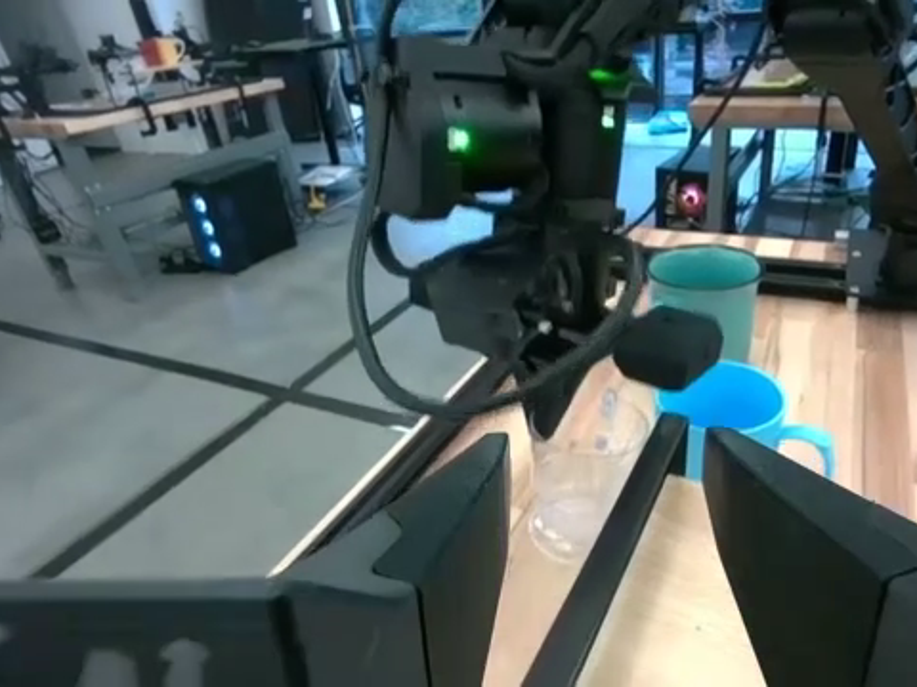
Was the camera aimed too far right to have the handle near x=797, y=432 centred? no
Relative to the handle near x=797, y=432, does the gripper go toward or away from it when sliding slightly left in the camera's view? away from
